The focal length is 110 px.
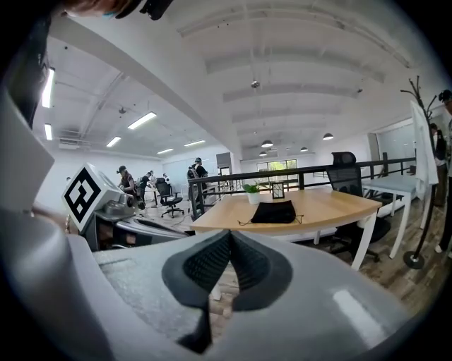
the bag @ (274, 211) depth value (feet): 1.9
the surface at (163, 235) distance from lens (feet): 0.4
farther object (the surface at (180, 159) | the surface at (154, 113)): surface at (180, 159)
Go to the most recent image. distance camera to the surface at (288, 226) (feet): 1.4
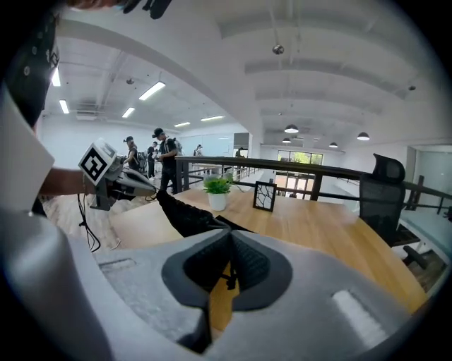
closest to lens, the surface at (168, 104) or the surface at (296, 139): surface at (168, 104)
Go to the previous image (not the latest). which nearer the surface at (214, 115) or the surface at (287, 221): surface at (287, 221)
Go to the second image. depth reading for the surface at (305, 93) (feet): 8.6
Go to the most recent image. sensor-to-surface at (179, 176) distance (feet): 4.5
